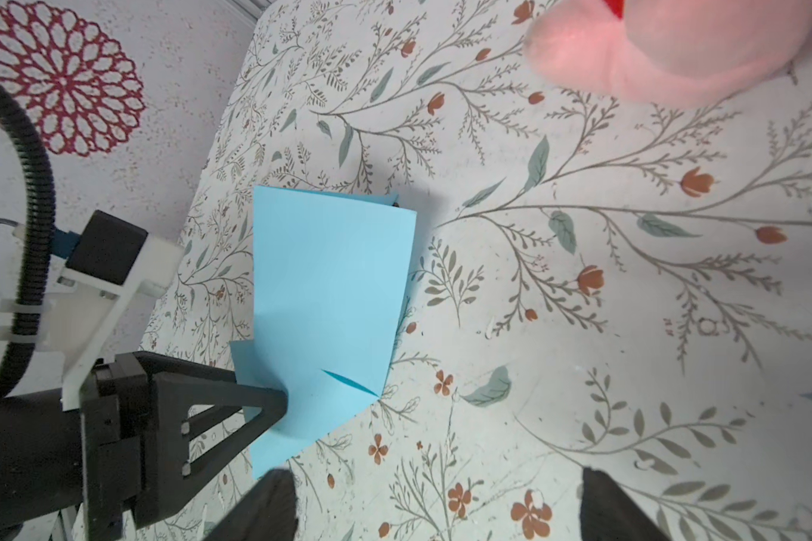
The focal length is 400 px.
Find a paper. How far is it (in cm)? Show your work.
Position in the image: (331, 243)
Endpoints: (296, 453), (337, 194)
Apparent size = sqrt((337 - 296)^2 + (453 - 194)^2) = 262 px
Real size ≈ 16.1 cm
Depth = focal length * real size / apparent size = 400 * 16.1 / 262 = 24.6 cm
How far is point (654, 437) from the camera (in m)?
0.143
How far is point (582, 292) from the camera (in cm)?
17.4
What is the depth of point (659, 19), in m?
0.108
